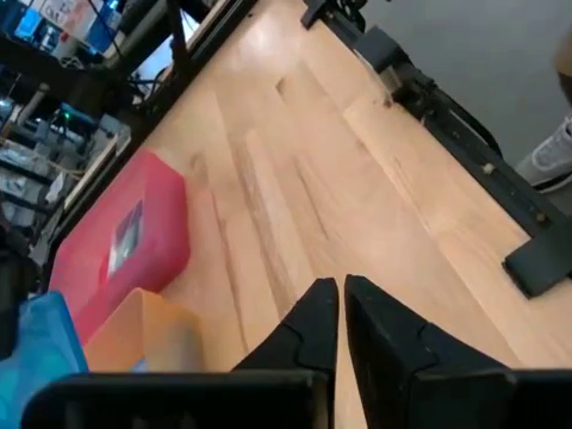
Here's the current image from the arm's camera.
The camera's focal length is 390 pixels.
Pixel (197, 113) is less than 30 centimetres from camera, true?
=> No.
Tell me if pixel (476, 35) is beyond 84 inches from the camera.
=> No.
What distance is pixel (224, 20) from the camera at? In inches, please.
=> 26
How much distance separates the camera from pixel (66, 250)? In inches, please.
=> 25
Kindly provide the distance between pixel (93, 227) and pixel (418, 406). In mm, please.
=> 629
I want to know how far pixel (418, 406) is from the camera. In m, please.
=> 0.06
